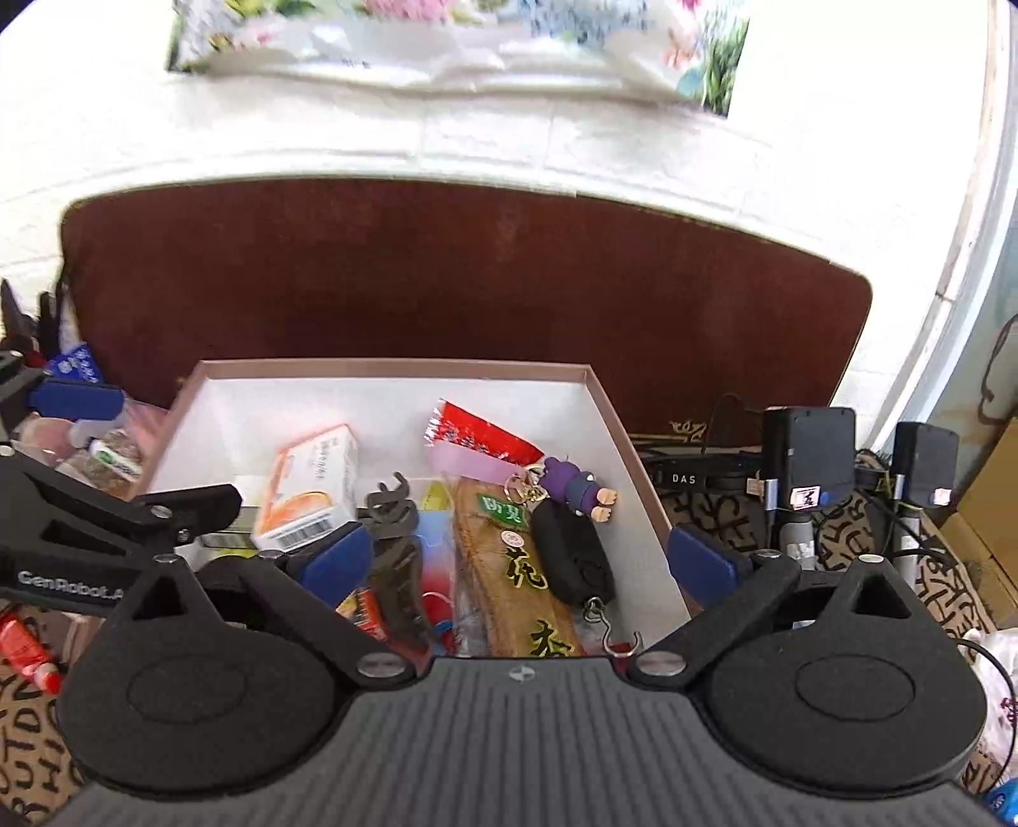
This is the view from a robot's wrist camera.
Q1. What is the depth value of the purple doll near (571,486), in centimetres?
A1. 32.0

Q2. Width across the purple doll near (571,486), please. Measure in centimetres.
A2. 2.6

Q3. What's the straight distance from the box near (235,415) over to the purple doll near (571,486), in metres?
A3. 0.259

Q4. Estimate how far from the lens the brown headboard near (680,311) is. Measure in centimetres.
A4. 40.1

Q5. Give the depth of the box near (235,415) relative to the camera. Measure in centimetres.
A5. 31.7

